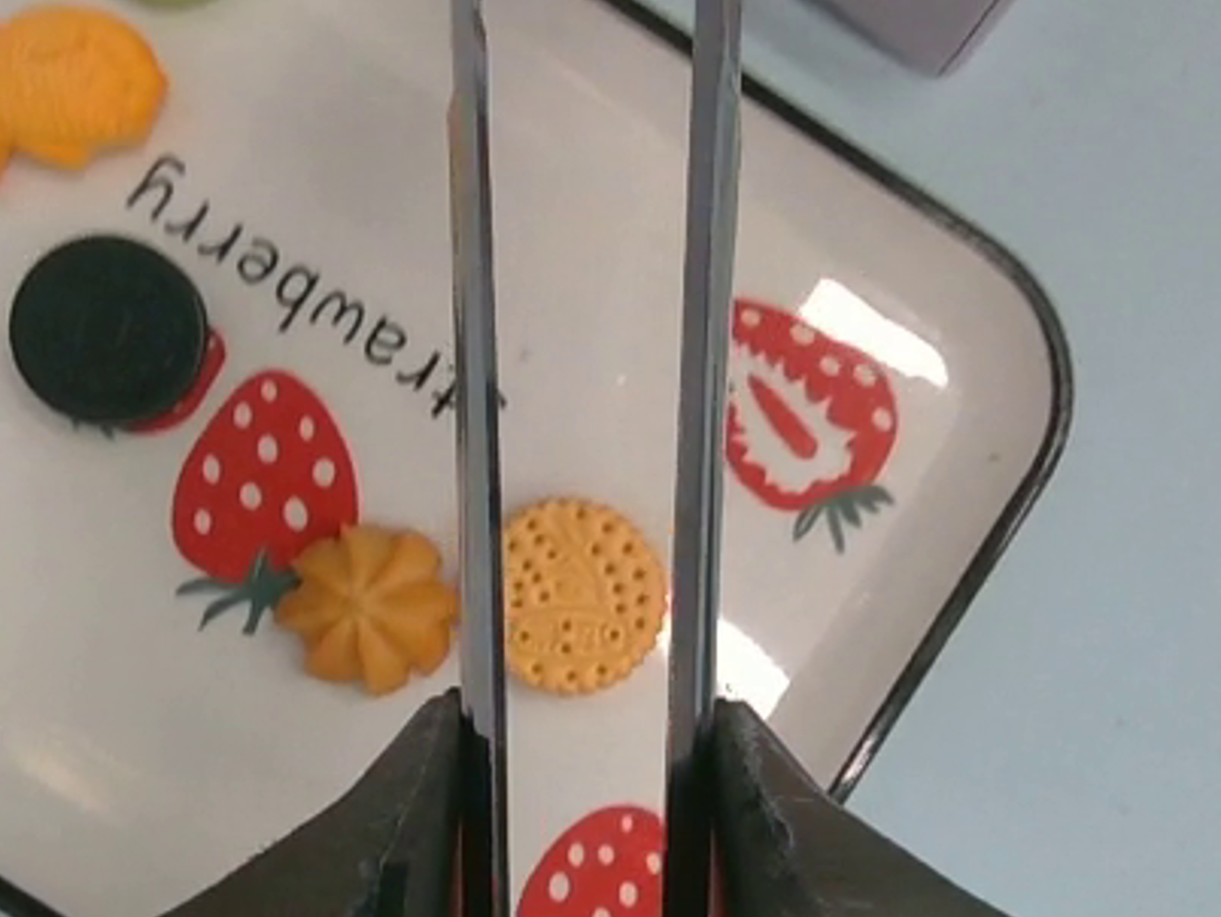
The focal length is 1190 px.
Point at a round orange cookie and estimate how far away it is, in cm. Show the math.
Pixel: (584, 593)
Edge pixels: (586, 499), (586, 693)
Apparent size = 693 − 499 = 194 px
True size ≈ 4.7 cm
Distance from the camera = focal length × true size / apparent size = 1190 × 4.7 / 194 = 28.8 cm
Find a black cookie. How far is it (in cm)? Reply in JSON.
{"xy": [107, 332], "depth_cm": 28.4}
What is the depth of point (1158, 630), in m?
0.311
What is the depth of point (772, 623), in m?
0.301
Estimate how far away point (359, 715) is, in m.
0.296
